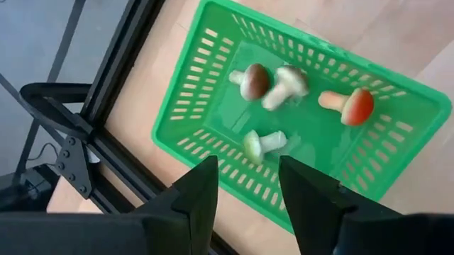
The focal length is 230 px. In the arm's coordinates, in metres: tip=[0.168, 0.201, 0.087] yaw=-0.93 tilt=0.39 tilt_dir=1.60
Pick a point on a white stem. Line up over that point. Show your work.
White stem: at (273, 142)
Going straight down, the gripper lands at: (274, 141)
Offset right in the image ≈ -0.001 m
Offset up in the image ≈ -0.001 m
Image right, in the arm's axes = (cos(yaw), sin(yaw)) = (cos(-0.93), sin(-0.93)) = (0.598, -0.802)
Image up, in the arm's axes = (-sin(yaw), cos(yaw)) = (0.802, 0.598)
Move = offset right * image right + offset up * image up = -0.001 * (0.598, -0.802) + (-0.001) * (0.802, 0.598) = (-0.001, 0.000) m
Goal = tip + move = (0.168, 0.201) + (-0.001, 0.000) = (0.167, 0.201) m
Length of the move = sqrt((-0.001)^2 + 0.000^2) = 0.001 m
Lined up to begin with (within 0.02 m)? 0.001 < 0.02, so yes
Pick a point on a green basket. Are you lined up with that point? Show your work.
Green basket: at (363, 154)
Going straight down, the gripper lands at: (274, 141)
Offset right in the image ≈ 0.064 m
Offset up in the image ≈ -0.006 m
Image right, in the arm's axes = (cos(yaw), sin(yaw)) = (cos(-0.93), sin(-0.93)) = (0.598, -0.802)
Image up, in the arm's axes = (-sin(yaw), cos(yaw)) = (0.802, 0.598)
Move = offset right * image right + offset up * image up = 0.064 * (0.598, -0.802) + (-0.006) * (0.802, 0.598) = (0.033, -0.055) m
Goal = tip + move = (0.168, 0.201) + (0.033, -0.055) = (0.201, 0.146) m
Length of the move = sqrt(0.033^2 + (-0.055)^2) = 0.064 m
Lined up (within 0.02 m)? 0.064 >= 0.02, so no
